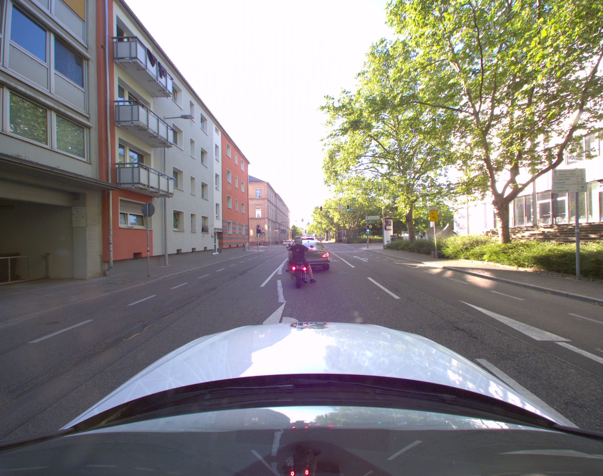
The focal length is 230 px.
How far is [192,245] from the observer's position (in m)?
16.5

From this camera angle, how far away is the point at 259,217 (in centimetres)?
4862

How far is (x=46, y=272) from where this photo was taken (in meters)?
9.08

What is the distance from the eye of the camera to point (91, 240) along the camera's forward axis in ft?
29.5

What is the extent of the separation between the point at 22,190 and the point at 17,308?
4.33m

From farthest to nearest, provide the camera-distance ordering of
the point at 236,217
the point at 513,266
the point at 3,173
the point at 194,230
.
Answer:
the point at 236,217
the point at 194,230
the point at 513,266
the point at 3,173

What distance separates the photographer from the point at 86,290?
7249 millimetres

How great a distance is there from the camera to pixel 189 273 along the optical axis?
11.1 meters

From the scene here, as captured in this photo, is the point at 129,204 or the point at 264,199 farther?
the point at 264,199

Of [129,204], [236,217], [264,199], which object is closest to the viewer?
[129,204]

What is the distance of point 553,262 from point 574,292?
10.4 ft

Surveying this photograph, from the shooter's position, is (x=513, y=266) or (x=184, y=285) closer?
(x=184, y=285)

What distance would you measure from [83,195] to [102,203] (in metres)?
0.72

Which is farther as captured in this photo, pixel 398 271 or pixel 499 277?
pixel 398 271

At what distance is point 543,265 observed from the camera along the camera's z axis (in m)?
8.66

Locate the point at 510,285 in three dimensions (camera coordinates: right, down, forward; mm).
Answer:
(6532, 1540, 7186)

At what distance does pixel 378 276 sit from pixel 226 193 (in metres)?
19.2

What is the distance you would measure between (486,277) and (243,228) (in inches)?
1033

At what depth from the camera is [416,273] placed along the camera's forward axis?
947 cm

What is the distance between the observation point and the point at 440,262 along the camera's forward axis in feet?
41.6

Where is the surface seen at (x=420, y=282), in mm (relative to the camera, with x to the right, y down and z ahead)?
(3809, 1509, 7522)

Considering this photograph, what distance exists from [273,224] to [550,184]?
51286 mm

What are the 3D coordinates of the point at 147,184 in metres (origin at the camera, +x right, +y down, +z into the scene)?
(-7.40, -2.42, 10.55)
